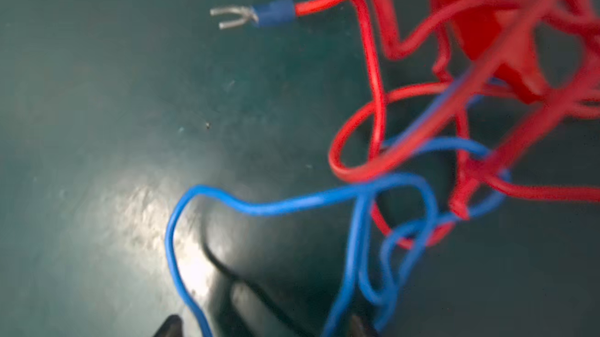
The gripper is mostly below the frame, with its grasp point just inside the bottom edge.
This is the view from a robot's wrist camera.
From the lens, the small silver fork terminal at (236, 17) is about 11.3 cm away.
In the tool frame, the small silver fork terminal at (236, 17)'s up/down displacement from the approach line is 7.9 cm up.
